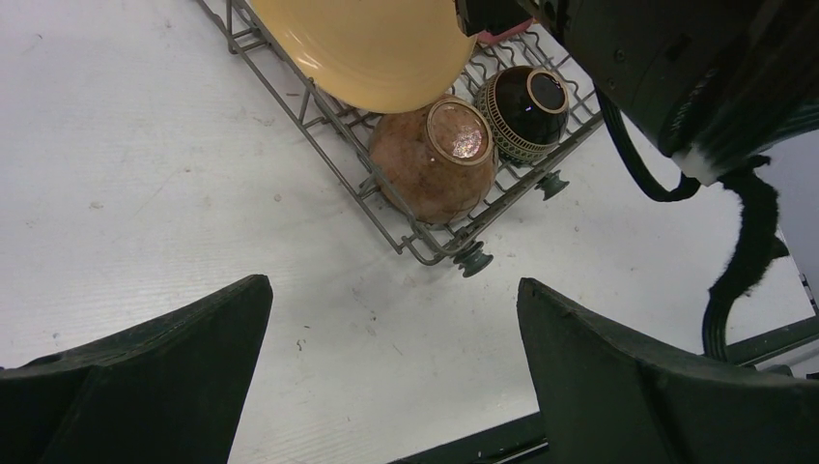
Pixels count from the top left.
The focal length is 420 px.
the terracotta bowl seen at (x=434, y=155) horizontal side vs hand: Right.
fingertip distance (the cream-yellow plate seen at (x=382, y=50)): 23.0 centimetres.
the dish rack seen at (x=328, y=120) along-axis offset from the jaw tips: 26.0 centimetres.
